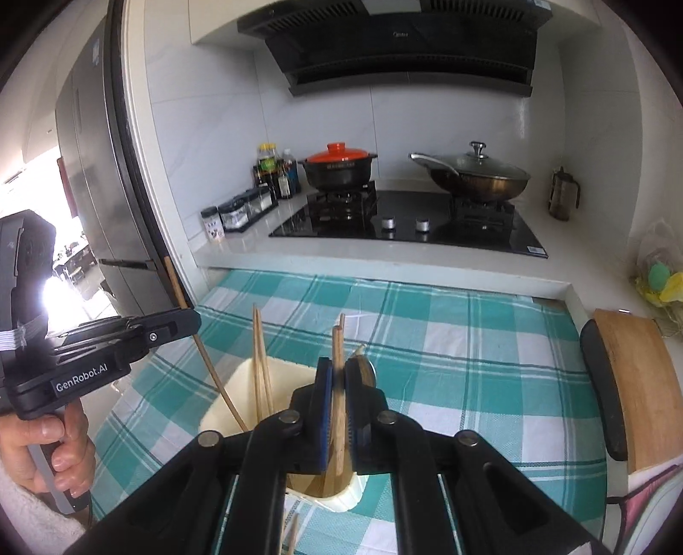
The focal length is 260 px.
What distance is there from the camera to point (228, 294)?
2.041 ft

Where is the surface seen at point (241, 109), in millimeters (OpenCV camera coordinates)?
(-376, -735, 800)

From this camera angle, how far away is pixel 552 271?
17.25 inches

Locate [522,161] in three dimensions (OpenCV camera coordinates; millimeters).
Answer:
(708, -510, 712)

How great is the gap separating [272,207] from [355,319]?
2.126 ft

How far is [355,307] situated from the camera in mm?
525

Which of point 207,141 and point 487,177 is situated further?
point 207,141

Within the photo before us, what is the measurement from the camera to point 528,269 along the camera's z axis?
45.9cm

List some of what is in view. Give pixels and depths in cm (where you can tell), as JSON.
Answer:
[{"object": "fridge", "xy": [94, 179]}, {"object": "holder", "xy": [223, 416], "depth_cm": 24.1}, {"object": "wooden cutting board", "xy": [639, 384]}]

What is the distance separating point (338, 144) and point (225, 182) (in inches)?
16.89

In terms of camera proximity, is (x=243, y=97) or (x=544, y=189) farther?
(x=243, y=97)

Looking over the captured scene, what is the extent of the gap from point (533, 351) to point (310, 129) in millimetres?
1077

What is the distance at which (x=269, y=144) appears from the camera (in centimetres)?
93.6

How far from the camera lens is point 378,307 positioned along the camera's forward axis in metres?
0.515

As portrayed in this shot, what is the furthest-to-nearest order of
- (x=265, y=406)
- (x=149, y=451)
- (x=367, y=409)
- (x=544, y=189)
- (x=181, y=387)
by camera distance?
(x=544, y=189) → (x=181, y=387) → (x=149, y=451) → (x=265, y=406) → (x=367, y=409)

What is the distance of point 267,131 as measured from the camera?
98.1 cm

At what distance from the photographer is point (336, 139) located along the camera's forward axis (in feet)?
3.058

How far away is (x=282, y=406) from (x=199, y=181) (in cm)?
76.6
